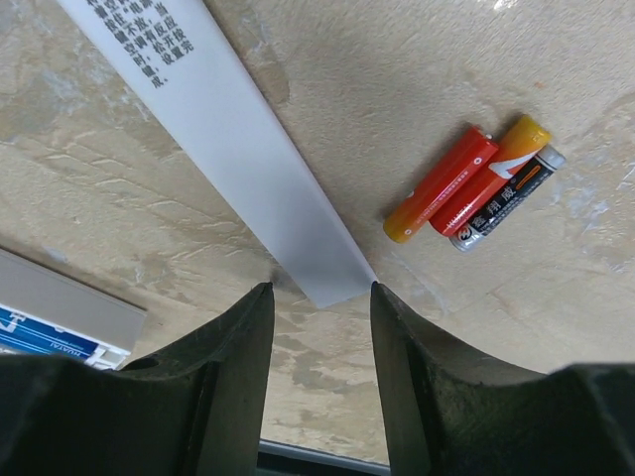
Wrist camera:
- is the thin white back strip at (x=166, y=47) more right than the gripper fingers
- No
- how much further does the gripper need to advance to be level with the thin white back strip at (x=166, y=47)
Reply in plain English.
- Along the gripper's pointing direction, the thin white back strip at (x=166, y=47) lies ahead of the fingertips by 0.016 m.
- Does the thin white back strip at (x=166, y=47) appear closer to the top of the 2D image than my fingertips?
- Yes.
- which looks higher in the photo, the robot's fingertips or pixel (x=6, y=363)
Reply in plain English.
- The robot's fingertips are higher in the photo.
